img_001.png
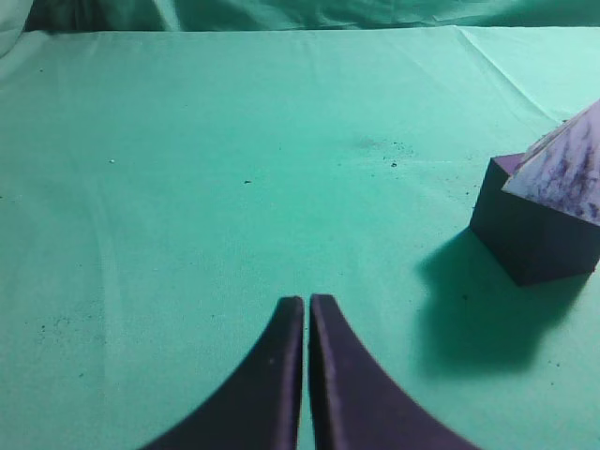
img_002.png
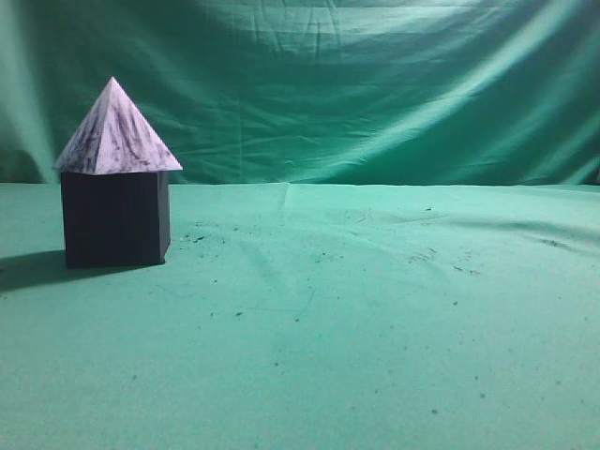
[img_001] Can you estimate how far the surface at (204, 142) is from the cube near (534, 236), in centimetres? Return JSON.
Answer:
{"estimate_cm": 29}
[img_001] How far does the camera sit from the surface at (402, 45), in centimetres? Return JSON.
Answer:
{"estimate_cm": 61}
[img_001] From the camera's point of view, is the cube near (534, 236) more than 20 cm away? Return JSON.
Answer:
{"estimate": true}
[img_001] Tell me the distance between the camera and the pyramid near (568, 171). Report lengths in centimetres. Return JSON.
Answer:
{"estimate_cm": 25}
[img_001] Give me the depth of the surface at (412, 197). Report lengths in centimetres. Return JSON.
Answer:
{"estimate_cm": 37}
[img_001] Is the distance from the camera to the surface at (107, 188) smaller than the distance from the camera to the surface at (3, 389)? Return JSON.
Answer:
{"estimate": false}
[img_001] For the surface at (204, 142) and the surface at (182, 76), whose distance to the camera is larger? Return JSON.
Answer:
{"estimate": "surface at (182, 76)"}
